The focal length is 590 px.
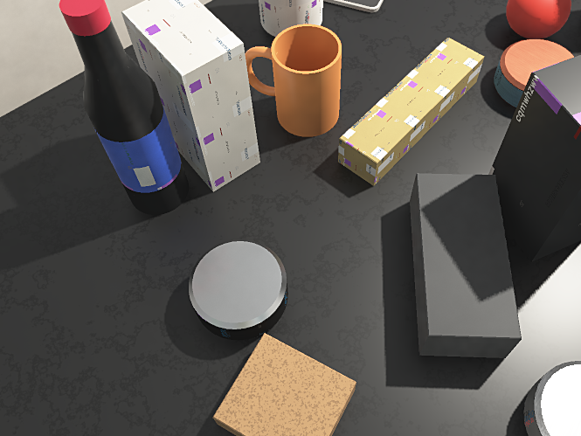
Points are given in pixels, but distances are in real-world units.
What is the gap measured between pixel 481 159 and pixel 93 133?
0.41 meters

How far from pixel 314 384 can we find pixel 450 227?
17.7 cm

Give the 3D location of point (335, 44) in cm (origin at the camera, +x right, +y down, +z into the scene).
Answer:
(4.4, -17.2, 57.9)

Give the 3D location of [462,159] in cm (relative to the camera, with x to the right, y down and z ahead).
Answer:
(17.9, -6.1, 60.6)

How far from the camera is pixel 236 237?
0.57 meters

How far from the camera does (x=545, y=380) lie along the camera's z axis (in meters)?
0.45

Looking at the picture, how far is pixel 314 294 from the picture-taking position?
0.54 metres

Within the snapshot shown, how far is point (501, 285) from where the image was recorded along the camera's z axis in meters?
0.48

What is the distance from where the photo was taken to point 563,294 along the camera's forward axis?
1.718 feet

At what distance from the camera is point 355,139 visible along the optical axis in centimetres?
57.5

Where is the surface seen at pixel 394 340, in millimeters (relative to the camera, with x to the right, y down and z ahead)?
(90, 106, 509)

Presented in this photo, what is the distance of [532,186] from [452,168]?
0.378ft

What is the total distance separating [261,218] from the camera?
57.9 cm

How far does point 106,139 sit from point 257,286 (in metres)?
0.18

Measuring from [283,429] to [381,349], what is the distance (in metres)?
0.11

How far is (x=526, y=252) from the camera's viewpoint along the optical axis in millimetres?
543

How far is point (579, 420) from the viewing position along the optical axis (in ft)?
1.43

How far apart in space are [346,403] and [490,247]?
17.8 cm
